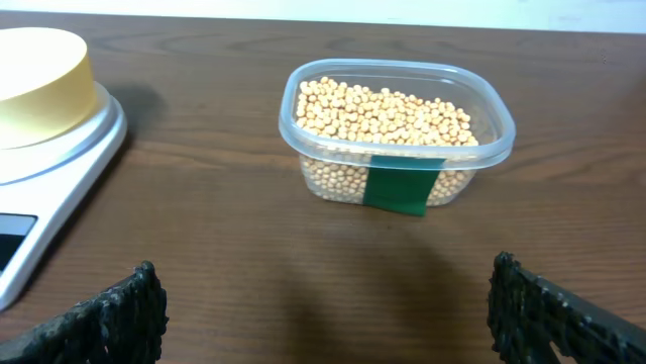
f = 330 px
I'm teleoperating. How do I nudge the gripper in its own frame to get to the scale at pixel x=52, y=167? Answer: 19.9 centimetres left, 2.0 centimetres down and 15.0 centimetres forward
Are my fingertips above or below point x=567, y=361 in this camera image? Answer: above
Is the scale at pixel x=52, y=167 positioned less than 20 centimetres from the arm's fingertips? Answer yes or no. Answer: no
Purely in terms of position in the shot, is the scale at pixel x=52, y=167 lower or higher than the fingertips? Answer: higher
